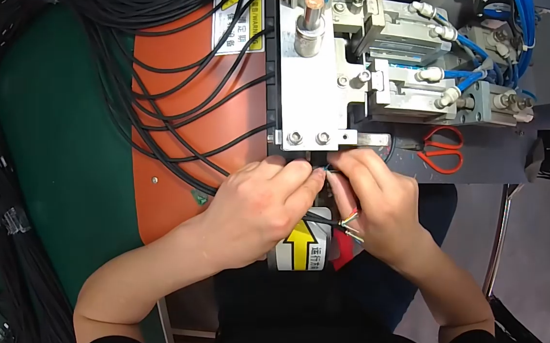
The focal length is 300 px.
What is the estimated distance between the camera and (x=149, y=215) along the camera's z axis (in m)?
0.308

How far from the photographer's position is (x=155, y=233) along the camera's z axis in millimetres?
309

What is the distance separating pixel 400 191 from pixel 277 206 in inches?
4.28

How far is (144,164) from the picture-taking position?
30.4 cm

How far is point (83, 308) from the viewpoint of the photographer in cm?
25.5

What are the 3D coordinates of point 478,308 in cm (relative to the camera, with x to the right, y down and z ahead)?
(24.7, 16.0, 26.9)

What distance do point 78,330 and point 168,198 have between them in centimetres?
18.9

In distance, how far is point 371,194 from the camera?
24.0 cm

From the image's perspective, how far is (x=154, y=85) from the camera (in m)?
0.292

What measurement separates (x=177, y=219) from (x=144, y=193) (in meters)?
0.049

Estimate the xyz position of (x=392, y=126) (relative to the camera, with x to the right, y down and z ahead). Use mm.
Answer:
(169, -67, 405)

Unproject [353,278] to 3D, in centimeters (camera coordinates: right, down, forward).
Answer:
(12.9, 17.4, 45.5)

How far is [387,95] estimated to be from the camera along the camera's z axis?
234 mm

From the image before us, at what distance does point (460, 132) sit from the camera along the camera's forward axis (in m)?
0.398

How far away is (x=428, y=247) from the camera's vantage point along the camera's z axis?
0.264 m

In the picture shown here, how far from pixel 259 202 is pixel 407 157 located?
0.282 meters
